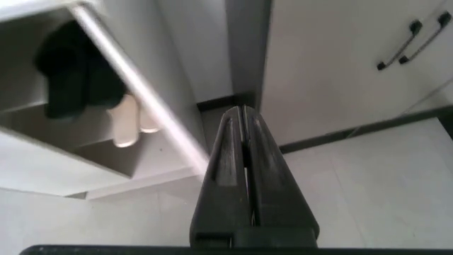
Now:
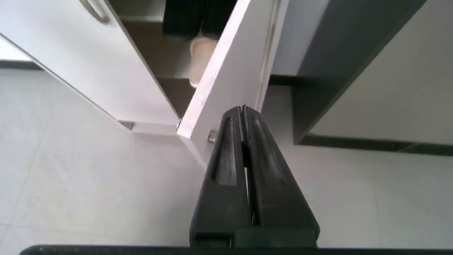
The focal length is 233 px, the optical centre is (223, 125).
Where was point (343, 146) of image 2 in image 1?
[297, 148]
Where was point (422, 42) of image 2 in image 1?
[294, 62]
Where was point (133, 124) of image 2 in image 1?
[85, 193]
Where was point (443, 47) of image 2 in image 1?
[314, 60]
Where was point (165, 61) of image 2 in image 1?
[86, 128]
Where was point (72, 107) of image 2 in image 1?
[16, 193]
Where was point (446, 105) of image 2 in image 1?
[357, 96]
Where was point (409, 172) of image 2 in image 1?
[364, 153]
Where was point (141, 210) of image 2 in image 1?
out of view
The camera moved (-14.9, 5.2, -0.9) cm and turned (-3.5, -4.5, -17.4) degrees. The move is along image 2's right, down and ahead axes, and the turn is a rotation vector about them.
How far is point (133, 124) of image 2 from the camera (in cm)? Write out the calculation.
In image 1: (85, 193)
Lens distortion: small
Without the rotation = (85, 193) rotated by (3.5, 4.5, 17.4) degrees = (99, 136)
Parallax in x = 99 - 133 = -34 px
Pixels from centre = 99 - 223 = -124 px
Depth = (focal length × move right - pixels from centre × move ahead) / parallax = (233 × (-14.9) - (-124) × (-0.9)) / (-34) = (-3471.7 - 111.6) / (-34) = -3583.3 / (-34) = 105.4 cm
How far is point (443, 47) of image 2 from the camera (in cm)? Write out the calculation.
In image 1: (314, 60)
Lens distortion: small
Without the rotation = (314, 60) rotated by (3.5, 4.5, 17.4) degrees = (356, 77)
Parallax in x = 356 - 443 = -87 px
Pixels from centre = 356 - 223 = 133 px
Depth = (focal length × move right - pixels from centre × move ahead) / parallax = (233 × (-14.9) - 133 × (-0.9)) / (-87) = (-3471.7 - (-119.7)) / (-87) = -3352 / (-87) = 38.5 cm
